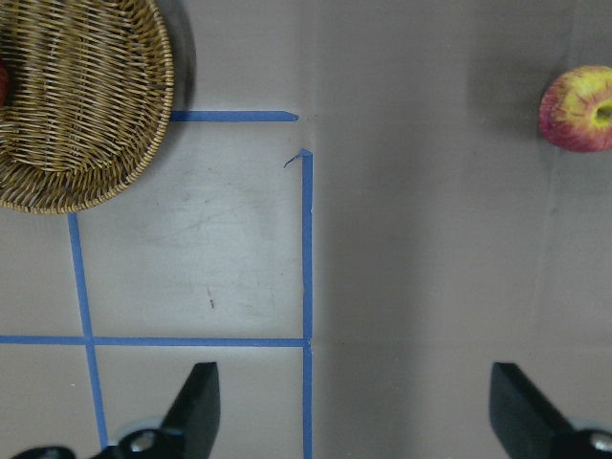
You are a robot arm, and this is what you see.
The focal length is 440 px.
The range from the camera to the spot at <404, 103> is 42 centimetres.
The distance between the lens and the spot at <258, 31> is 40 centimetres.
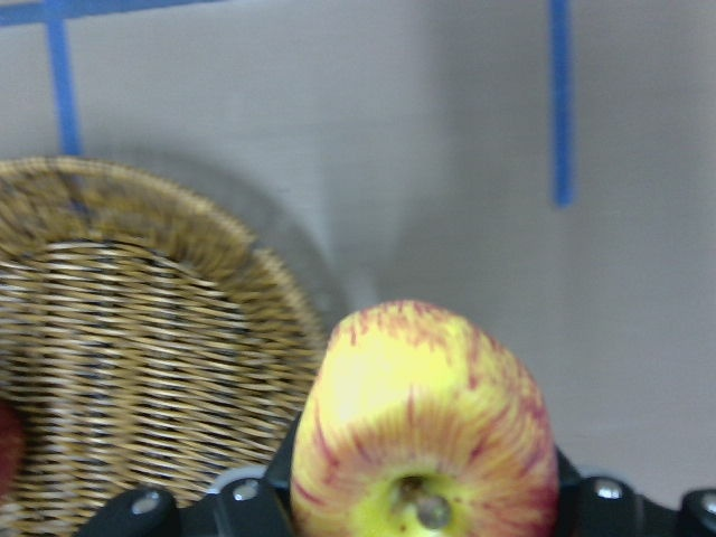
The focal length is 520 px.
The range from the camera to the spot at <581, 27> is 25 centimetres.
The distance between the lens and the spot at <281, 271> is 22 centimetres.
